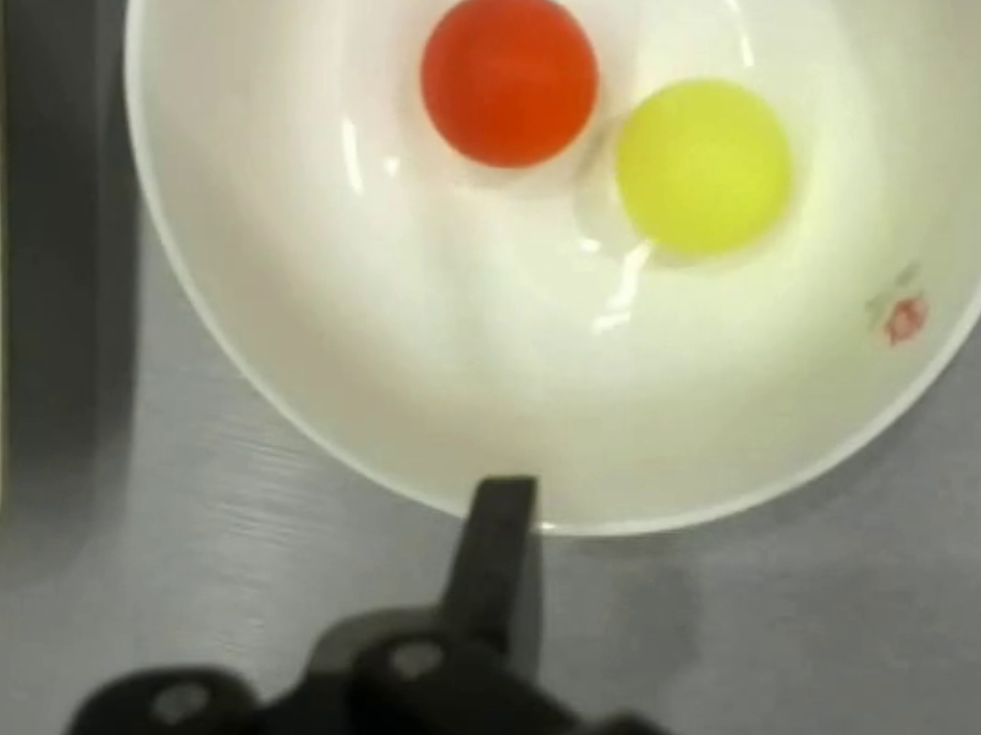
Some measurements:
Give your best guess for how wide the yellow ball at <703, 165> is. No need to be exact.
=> Around 39 millimeters
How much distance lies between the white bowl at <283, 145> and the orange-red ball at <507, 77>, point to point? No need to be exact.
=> Around 56 millimeters
